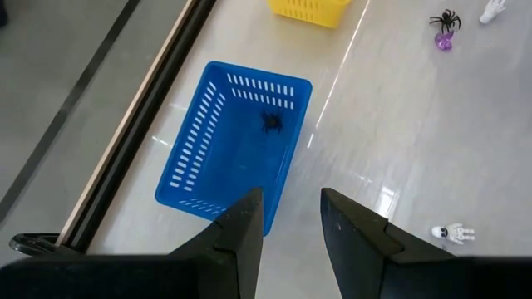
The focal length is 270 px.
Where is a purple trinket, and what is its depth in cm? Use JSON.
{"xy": [442, 40], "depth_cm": 31.1}
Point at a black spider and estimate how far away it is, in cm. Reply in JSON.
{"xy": [450, 17], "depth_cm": 31.7}
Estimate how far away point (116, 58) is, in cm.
147.0
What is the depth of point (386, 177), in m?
0.283
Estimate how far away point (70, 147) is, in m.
1.367
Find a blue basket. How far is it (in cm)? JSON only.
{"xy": [229, 158], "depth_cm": 30.9}
